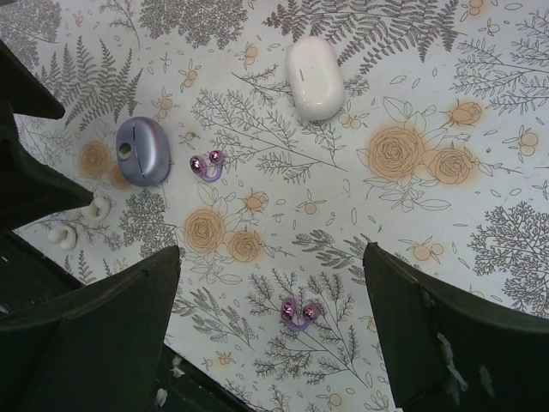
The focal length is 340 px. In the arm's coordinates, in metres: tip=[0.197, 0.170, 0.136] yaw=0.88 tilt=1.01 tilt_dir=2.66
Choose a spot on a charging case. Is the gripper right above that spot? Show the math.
Charging case: pixel (315, 79)
Spot straight below the gripper: (321, 249)
Error right in the picture ~ 0.002 m
Error up in the picture ~ 0.128 m
Picture right, in the arm's axes = (cos(yaw), sin(yaw)) = (cos(0.88), sin(0.88)) = (0.637, 0.771)
Picture up, in the arm's axes = (-sin(yaw), cos(yaw)) = (-0.771, 0.637)
Move = error right * picture right + error up * picture up = 0.002 * (0.637, 0.771) + 0.128 * (-0.771, 0.637) = (-0.097, 0.083) m
Goal = tip + move = (0.197, 0.170) + (-0.097, 0.083) = (0.100, 0.253) m
Distance to move = sqrt((-0.097)**2 + 0.083**2) = 0.128 m
Lined up (within 0.02 m)? 0.128 >= 0.02, so no
